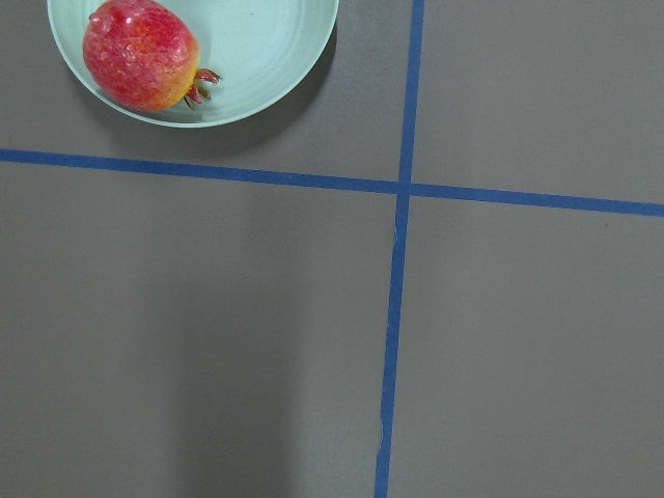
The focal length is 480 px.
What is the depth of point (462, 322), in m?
0.384
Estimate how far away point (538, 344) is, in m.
0.382
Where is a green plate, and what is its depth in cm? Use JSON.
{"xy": [264, 44], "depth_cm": 39.0}
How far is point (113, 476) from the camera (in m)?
0.375
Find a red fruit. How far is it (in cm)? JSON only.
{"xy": [141, 54], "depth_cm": 31.7}
